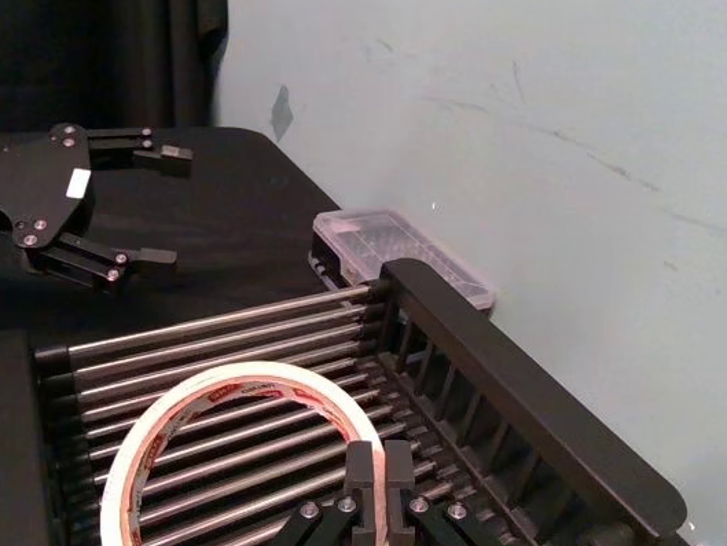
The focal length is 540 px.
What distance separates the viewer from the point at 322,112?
62.5 cm

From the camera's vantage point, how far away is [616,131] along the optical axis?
0.316 meters

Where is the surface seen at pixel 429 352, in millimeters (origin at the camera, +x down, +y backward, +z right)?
(50, -336, 41)

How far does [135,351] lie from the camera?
0.980ft

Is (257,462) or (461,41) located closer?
(257,462)

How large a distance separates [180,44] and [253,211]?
43.4 cm

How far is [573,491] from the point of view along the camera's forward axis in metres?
0.246

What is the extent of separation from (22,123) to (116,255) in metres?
0.691

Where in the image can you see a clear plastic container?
(397, 245)

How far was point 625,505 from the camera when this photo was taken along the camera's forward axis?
224mm

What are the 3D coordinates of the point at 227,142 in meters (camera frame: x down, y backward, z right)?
(-0.179, -0.746, -0.187)

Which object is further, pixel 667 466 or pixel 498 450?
pixel 667 466

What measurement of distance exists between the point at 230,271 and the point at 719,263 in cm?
36.6

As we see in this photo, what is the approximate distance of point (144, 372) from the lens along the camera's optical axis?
309 mm

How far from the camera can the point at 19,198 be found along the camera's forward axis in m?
0.276

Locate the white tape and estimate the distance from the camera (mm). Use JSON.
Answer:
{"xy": [248, 378], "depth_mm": 194}

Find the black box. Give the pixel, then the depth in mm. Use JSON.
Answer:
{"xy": [535, 406], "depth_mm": 267}

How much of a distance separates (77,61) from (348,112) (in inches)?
20.03

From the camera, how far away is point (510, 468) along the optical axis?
0.293 metres

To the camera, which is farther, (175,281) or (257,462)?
(175,281)
